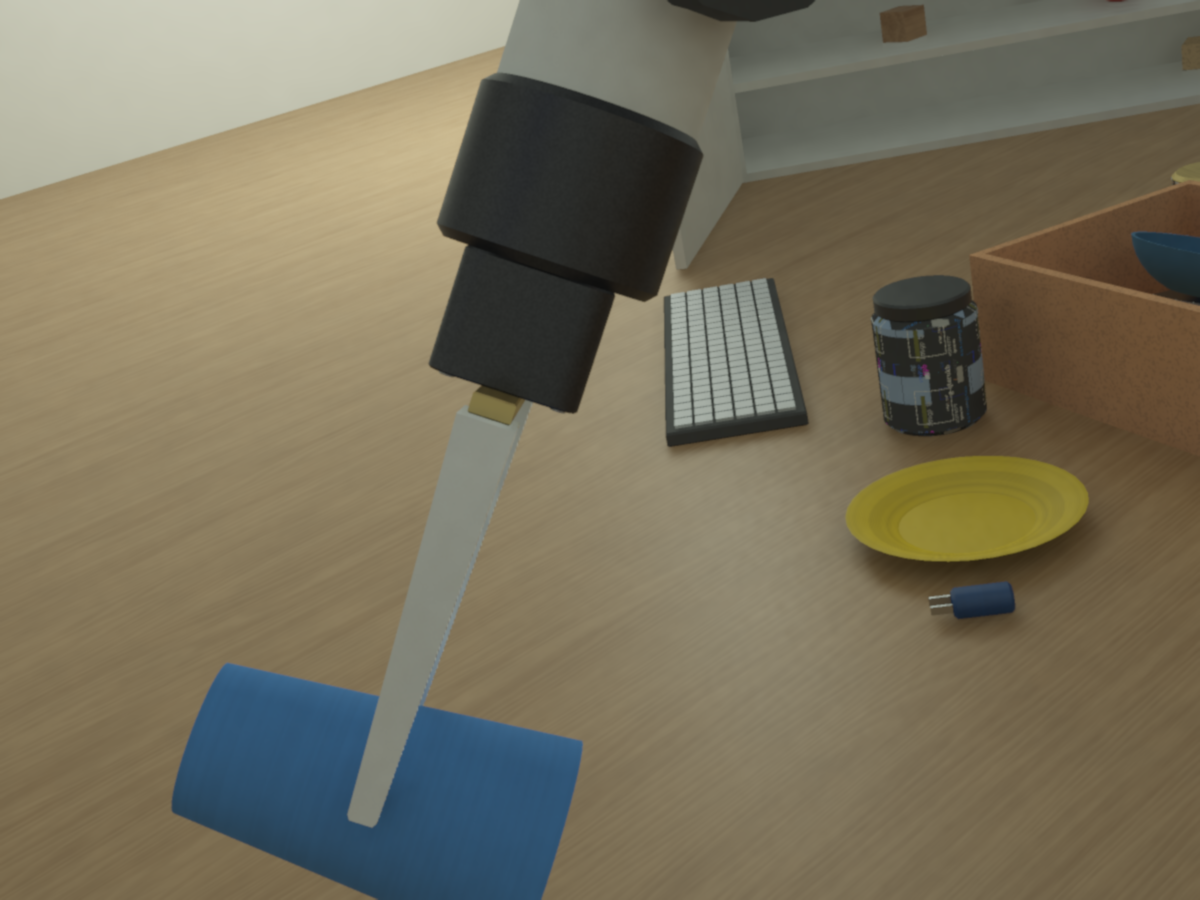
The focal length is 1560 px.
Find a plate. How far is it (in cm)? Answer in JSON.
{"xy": [967, 508], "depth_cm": 119.2}
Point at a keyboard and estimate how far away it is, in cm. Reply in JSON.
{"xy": [728, 364], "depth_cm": 156.1}
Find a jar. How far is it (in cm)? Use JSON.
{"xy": [928, 355], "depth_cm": 130.4}
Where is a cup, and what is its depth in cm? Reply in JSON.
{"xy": [434, 814], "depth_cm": 45.1}
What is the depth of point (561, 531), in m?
1.301
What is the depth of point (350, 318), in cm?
203.7
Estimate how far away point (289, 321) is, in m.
2.080
